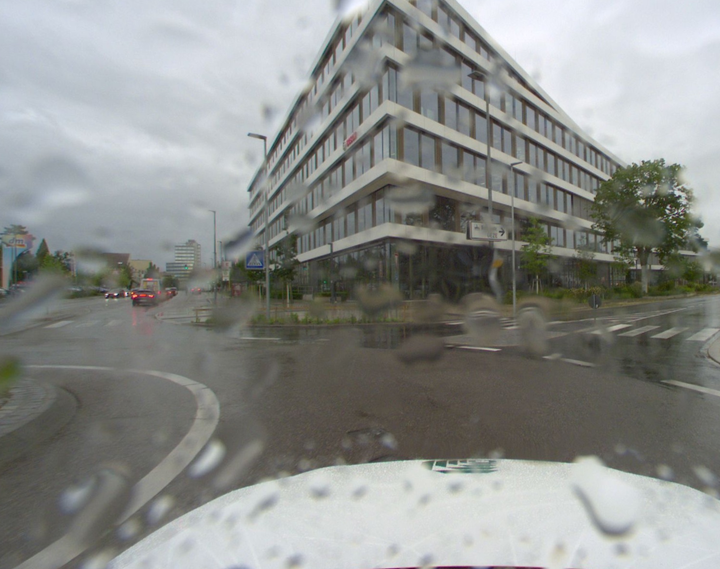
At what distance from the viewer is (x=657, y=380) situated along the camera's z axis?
257 inches

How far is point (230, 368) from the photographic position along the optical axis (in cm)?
2116

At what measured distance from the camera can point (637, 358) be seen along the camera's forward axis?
28.4 feet

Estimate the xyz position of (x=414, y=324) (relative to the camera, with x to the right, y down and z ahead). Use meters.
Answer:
(2.40, 1.63, 19.47)

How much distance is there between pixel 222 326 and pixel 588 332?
48.4 feet

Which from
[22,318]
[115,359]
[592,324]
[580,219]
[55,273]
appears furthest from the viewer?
[55,273]

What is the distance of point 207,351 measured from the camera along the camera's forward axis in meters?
21.1

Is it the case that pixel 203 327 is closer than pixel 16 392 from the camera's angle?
No

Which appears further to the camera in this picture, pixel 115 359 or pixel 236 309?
pixel 236 309

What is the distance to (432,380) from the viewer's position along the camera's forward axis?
744 cm

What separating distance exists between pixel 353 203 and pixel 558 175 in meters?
34.0

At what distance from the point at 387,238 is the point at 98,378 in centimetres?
3069

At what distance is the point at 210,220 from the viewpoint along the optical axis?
21113 millimetres

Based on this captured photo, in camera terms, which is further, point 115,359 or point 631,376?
point 115,359

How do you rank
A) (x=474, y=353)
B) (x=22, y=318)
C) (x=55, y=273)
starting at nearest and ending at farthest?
(x=474, y=353), (x=22, y=318), (x=55, y=273)

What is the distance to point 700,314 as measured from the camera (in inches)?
378

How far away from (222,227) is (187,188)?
6.41ft

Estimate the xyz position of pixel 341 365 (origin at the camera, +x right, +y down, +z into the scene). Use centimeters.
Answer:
(-27, 155, 939)

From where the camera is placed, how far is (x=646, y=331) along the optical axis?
46.5 feet

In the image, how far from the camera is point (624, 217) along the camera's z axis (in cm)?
4035

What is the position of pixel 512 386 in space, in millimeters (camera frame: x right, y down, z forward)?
(2338, 1521, 6759)

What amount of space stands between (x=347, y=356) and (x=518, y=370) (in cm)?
402

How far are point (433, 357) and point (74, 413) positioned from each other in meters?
6.16
